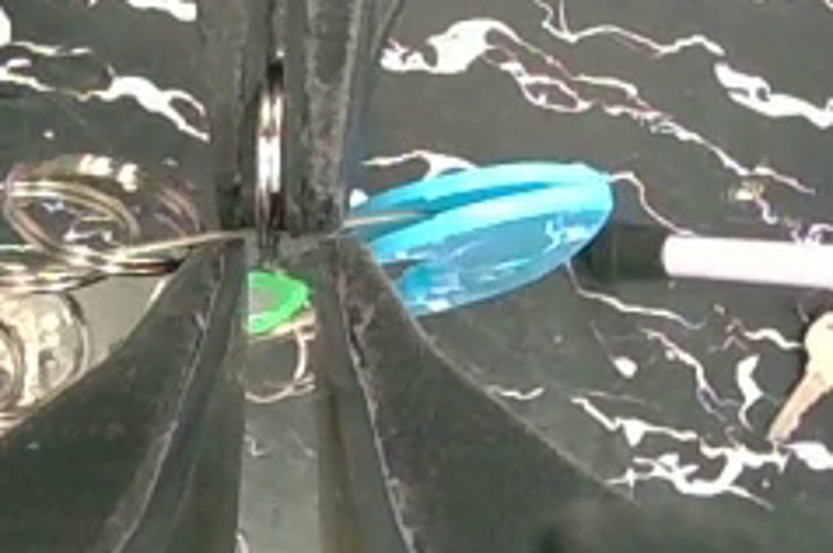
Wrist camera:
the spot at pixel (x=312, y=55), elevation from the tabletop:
286 mm
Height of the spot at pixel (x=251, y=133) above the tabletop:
278 mm
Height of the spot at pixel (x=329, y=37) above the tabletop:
287 mm
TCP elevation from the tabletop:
268 mm
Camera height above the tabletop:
409 mm
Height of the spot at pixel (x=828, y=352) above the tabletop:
0 mm
